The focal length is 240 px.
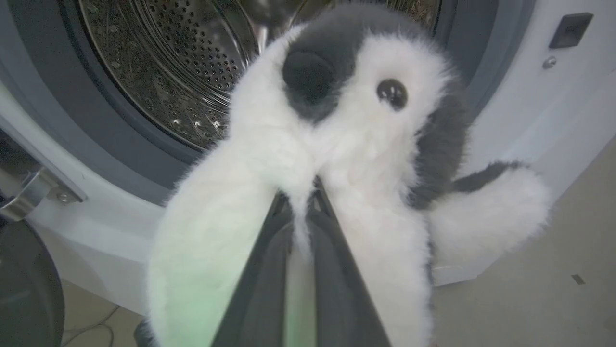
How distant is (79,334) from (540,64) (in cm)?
90.6

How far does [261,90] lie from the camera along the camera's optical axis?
10.1 centimetres

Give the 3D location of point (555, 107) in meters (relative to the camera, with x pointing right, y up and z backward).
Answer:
(0.208, 0.051, -0.183)

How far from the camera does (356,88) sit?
0.309 feet

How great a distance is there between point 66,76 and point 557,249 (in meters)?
0.837

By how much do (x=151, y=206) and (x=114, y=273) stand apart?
0.143 metres

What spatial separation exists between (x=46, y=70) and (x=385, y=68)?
0.655 feet

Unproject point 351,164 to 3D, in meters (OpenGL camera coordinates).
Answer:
(0.018, 0.002, -0.092)

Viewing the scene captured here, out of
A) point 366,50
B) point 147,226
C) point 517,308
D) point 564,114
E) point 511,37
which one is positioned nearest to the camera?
point 366,50

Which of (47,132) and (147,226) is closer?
(47,132)

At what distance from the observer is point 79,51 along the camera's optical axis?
0.528 feet

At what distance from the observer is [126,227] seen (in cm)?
24.7

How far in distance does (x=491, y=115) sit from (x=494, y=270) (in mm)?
468

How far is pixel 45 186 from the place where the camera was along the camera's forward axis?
0.179 metres

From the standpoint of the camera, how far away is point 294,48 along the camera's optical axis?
9.8cm

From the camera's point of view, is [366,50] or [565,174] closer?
[366,50]

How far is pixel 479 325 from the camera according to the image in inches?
16.51

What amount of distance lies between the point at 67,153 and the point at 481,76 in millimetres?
331

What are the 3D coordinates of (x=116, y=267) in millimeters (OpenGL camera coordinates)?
(-233, -122, -283)

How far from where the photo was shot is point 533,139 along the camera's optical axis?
0.671 ft

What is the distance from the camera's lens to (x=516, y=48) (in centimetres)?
14.8

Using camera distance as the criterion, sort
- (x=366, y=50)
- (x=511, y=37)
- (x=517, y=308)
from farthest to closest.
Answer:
(x=517, y=308) > (x=511, y=37) > (x=366, y=50)
